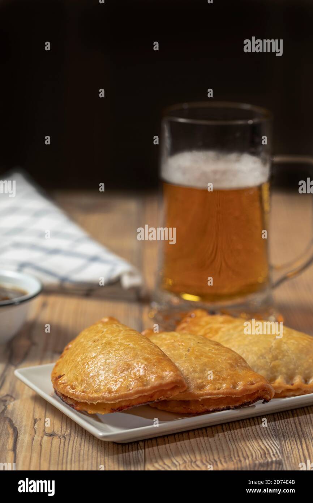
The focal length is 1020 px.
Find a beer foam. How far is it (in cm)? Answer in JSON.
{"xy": [214, 169], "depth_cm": 86.6}
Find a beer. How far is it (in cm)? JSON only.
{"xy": [215, 225], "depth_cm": 87.4}
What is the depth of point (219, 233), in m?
0.876
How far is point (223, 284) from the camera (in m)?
0.884
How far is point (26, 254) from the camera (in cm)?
104.9
